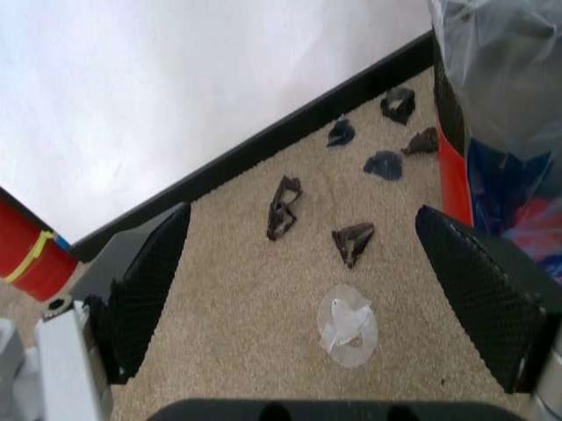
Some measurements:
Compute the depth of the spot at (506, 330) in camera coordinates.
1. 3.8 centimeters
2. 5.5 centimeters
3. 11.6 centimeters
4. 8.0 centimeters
4. 8.0 centimeters

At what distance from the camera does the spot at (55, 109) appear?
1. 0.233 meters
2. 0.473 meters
2. 0.473 meters

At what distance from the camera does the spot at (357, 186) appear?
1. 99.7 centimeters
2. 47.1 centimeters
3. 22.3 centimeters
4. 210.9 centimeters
2. 47.1 centimeters

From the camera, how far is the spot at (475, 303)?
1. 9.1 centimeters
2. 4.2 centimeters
1. 9.1 centimeters

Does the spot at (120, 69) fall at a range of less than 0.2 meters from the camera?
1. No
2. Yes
1. No

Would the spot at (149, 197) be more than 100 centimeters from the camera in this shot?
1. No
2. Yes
1. No

